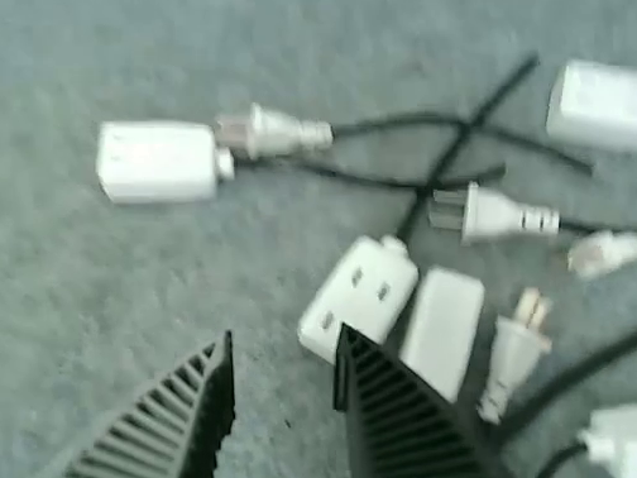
i need the depth for the blurred double socket seen at (359, 296)
Measure in m. Format: JSON
Answer:
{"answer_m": 0.206}
I want to know how far pixel (376, 72) is from the camera. Measure in m. Format: JSON
Answer:
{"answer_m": 0.253}
Distance between the blurred double socket seen at (359, 296) and pixel (90, 477) please
Measure in m. Format: JSON
Answer:
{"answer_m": 0.135}
distance from camera to pixel (52, 438), in m? Format: JSON
Answer:
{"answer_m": 0.196}
Is it more than 0.09 m from the camera to pixel (153, 159)? Format: JSON
Answer:
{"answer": true}
How far does the camera sit from pixel (444, 425), in m? Format: JSON
Answer:
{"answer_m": 0.096}
Less than 0.05 m from the camera: is that where pixel (90, 477) is? Format: JSON
Answer:
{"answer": false}
